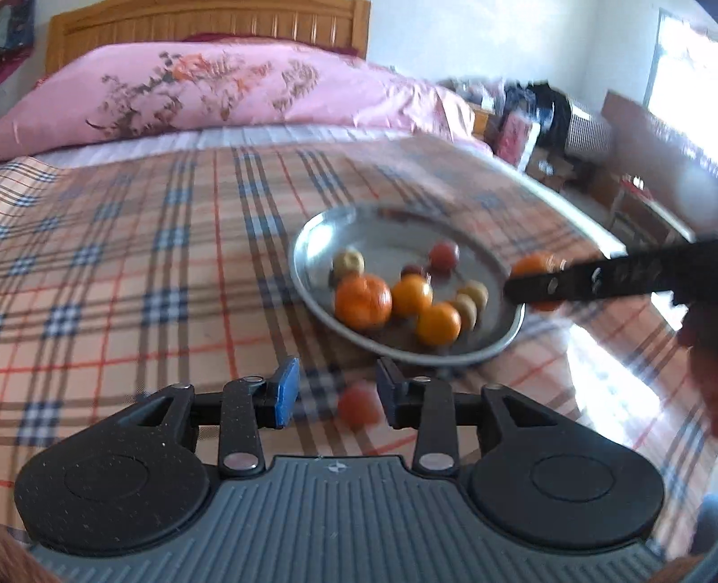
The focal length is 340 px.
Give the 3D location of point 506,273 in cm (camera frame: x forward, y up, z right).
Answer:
(29.7, 1.0, 15.9)

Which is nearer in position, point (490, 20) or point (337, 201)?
point (337, 201)

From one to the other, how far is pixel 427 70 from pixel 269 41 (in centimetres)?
114.6

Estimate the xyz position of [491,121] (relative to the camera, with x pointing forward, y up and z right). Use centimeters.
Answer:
(212.0, 121.4, 111.9)

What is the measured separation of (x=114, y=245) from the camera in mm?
288

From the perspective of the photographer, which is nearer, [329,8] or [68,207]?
[68,207]

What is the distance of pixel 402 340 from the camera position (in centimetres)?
23.9

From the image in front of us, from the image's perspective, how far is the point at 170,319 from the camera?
226 mm

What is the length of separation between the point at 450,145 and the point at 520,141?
1.915 metres

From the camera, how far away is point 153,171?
42.5 cm

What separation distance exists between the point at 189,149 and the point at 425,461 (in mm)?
607

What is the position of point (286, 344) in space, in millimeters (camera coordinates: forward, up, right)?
(222, -41, -37)

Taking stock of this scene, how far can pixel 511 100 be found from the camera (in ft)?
6.735

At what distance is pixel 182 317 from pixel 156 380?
0.058m

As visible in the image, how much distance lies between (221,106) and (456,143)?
1.731 feet

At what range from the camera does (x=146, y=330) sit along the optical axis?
0.702 feet

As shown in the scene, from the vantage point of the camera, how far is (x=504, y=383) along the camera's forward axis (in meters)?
0.199

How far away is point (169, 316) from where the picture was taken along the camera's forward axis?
0.228 meters

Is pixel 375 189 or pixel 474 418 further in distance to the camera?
pixel 375 189

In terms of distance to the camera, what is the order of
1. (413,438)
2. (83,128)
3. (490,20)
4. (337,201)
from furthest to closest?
(490,20)
(83,128)
(337,201)
(413,438)

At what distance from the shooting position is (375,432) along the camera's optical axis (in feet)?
0.585

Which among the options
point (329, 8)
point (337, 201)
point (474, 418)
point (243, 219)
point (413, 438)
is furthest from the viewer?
point (329, 8)

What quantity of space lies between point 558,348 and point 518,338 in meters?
0.036
